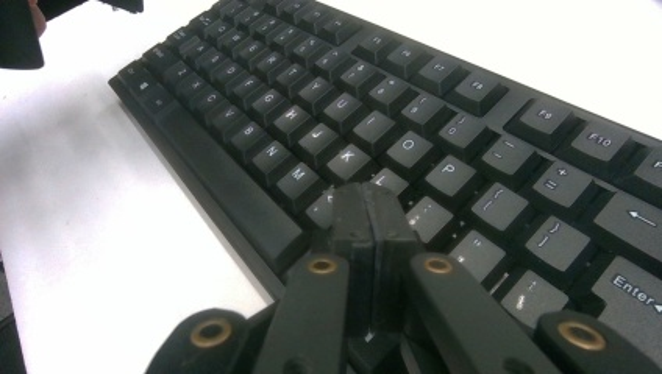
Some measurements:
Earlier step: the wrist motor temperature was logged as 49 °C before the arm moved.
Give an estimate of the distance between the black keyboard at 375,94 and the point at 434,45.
approx. 7.0 centimetres
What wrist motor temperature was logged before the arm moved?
49 °C
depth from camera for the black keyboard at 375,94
approx. 14.9 centimetres
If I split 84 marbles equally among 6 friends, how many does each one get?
Each friend gets 14 marbles.
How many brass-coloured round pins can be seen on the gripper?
Four
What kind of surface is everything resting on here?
A plain white tabletop
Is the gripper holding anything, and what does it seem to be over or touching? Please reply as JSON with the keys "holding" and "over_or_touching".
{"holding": null, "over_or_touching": "keyboard keys"}
